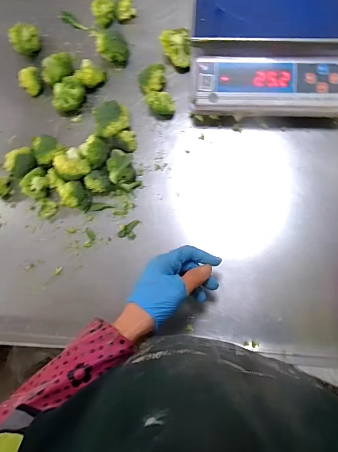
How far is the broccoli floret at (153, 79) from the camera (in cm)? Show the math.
Edge pixels: (152, 64), (152, 92)
True size ≈ 5.1 cm
Apparent size = 92 − 64 = 28 px
Focal length ≈ 330 px
Distance from the camera = focal length × true size / apparent size = 330 × 5.1 / 28 = 60.1 cm
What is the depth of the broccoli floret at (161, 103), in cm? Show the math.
Edge pixels: (145, 103), (174, 103)
True size ≈ 5.3 cm
Apparent size = 174 − 145 = 29 px
Distance from the camera = focal length × true size / apparent size = 330 × 5.3 / 29 = 60.3 cm
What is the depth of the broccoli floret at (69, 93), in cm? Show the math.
Edge pixels: (69, 76), (69, 115)
True size ≈ 7.2 cm
Apparent size = 115 − 76 = 39 px
Distance from the camera = focal length × true size / apparent size = 330 × 7.2 / 39 = 60.9 cm
